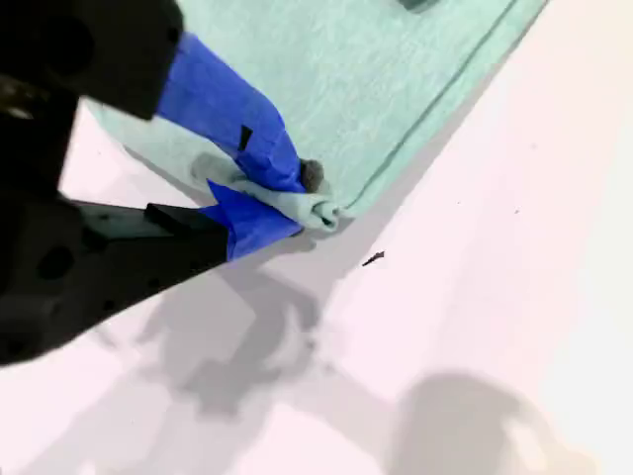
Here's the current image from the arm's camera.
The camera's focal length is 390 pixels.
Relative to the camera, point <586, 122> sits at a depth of 3.2 inches.
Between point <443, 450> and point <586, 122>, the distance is 3.1 inches.
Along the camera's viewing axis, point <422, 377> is 3.5 inches out.
